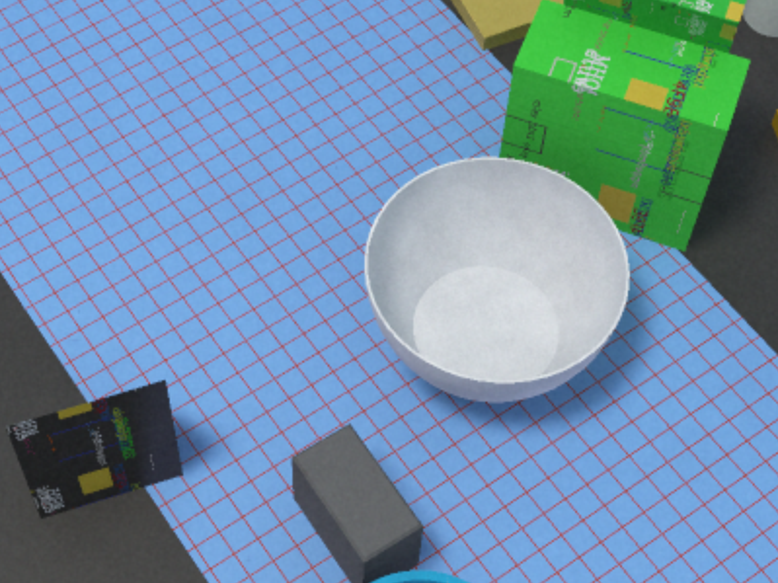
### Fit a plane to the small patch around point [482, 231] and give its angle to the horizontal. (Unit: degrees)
approximately 59°

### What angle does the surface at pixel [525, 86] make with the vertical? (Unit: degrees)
approximately 0°

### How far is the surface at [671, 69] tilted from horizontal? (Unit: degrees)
approximately 0°

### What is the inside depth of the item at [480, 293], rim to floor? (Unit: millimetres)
approximately 58 mm

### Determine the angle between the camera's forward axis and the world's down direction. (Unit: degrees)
approximately 31°

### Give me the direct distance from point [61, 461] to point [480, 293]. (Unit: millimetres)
approximately 220 mm

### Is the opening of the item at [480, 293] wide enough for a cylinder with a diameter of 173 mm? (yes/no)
no

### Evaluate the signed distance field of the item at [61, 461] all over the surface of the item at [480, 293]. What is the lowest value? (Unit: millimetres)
approximately 98 mm

